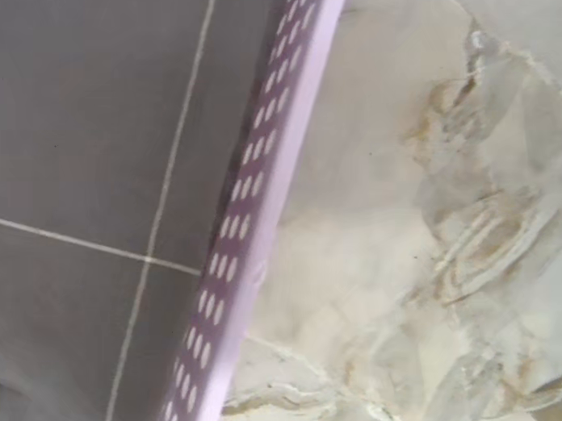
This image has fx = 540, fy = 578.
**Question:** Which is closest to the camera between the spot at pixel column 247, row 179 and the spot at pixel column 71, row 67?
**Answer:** the spot at pixel column 71, row 67

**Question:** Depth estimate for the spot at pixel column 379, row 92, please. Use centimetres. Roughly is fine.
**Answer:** 28 cm

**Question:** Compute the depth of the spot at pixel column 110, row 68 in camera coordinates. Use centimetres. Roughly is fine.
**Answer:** 17 cm

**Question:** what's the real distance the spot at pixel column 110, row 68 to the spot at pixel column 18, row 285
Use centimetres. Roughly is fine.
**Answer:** 7 cm

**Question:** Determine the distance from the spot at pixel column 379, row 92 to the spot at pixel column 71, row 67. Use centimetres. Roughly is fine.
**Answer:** 16 cm

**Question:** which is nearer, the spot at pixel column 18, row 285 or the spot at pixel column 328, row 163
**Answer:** the spot at pixel column 18, row 285

